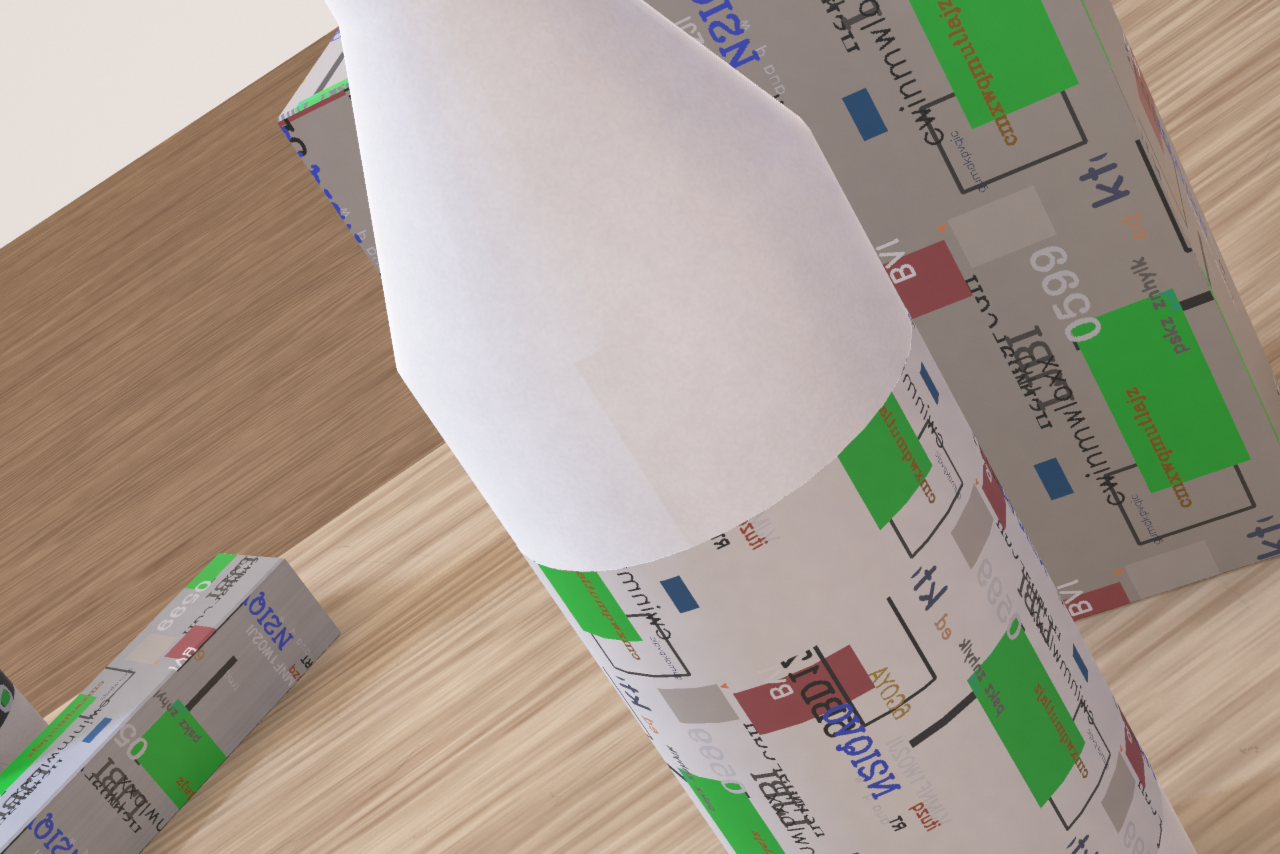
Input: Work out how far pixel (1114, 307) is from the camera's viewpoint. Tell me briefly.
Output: It's roughly 43.0 centimetres from the lens.
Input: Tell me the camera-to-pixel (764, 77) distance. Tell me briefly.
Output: I'd estimate 41.1 centimetres.
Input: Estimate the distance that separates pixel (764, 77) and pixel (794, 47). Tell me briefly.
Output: Roughly 0.9 centimetres in a straight line.
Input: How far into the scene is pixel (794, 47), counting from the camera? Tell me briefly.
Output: 40.7 centimetres.
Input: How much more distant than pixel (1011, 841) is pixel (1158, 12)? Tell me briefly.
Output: Pixel (1158, 12) is farther by 41.7 centimetres.
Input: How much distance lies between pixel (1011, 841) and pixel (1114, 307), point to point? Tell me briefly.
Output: Straight line: 14.7 centimetres.
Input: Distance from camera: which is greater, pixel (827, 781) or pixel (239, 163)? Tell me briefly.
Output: That would be pixel (239, 163).
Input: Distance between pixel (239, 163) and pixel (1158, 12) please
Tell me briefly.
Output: About 346.6 centimetres, straight-line.
